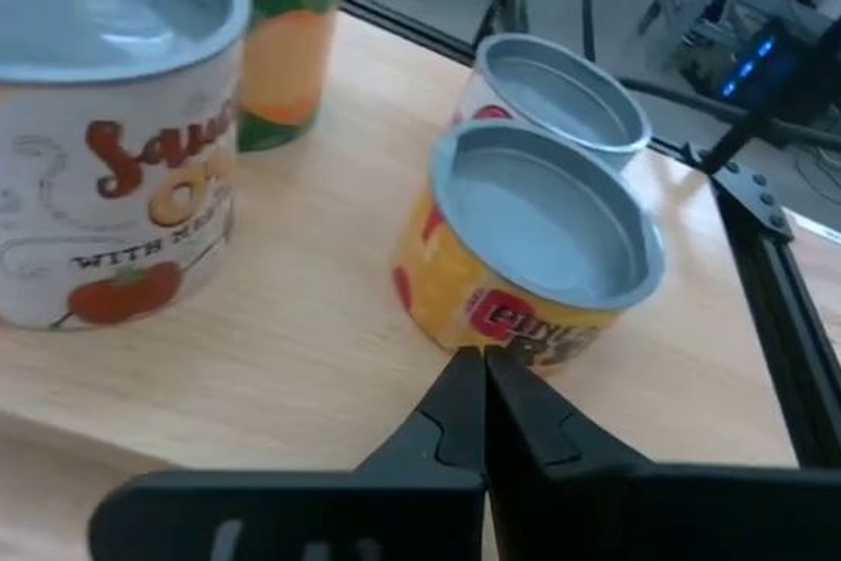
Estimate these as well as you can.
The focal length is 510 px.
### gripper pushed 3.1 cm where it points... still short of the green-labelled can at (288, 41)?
Yep

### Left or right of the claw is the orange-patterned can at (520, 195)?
Right

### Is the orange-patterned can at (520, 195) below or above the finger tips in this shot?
Above

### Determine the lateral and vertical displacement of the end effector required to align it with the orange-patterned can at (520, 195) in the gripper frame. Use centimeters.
Right: 1.5 cm, then up: 2.9 cm

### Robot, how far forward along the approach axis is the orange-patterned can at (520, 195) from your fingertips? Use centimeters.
4.3 cm

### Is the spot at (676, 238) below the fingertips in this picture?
Nope

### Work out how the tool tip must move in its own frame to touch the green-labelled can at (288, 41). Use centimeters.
Left: 4.6 cm, then up: 6.8 cm, then forward: 4.5 cm

